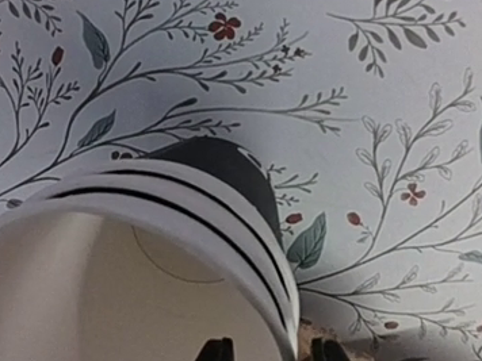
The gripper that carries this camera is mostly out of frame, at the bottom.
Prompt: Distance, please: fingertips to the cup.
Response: 78 mm

